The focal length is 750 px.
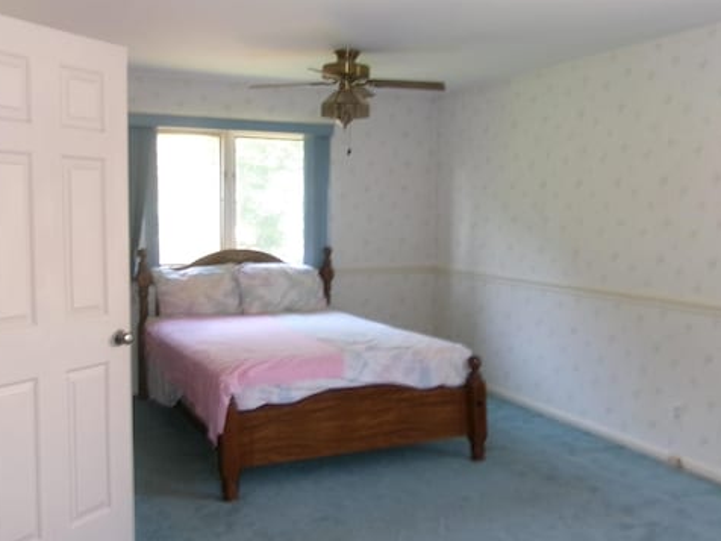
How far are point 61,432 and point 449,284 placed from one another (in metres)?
4.04

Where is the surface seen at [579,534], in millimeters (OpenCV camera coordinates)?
(926, 1117, 3176)

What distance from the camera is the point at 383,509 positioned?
11.2ft

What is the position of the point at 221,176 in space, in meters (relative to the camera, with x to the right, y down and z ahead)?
(-1.04, -0.70, 5.62)

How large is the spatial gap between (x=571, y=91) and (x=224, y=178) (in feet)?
8.30

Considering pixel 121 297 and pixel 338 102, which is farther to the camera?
pixel 338 102

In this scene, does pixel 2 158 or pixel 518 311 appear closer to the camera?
pixel 2 158

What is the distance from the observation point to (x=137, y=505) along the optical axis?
135 inches

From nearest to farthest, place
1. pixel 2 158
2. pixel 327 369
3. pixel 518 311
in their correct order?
pixel 2 158 < pixel 327 369 < pixel 518 311

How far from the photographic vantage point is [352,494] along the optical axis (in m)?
3.58

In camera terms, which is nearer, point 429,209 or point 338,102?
point 338,102

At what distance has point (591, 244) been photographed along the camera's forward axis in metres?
4.65

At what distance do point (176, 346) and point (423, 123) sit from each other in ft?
9.68

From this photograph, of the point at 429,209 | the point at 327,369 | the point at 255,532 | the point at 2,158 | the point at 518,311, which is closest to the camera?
the point at 2,158

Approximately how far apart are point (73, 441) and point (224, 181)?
3.25m

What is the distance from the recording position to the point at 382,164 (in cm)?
608

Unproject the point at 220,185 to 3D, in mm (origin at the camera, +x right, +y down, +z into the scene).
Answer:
(-1055, -637, 5626)

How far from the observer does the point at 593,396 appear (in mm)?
4645

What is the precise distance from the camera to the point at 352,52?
4.33 meters

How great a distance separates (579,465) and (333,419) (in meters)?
1.37

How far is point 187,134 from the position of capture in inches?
217

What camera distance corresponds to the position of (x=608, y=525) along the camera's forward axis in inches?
129

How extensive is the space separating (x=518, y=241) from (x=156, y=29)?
2.80 metres
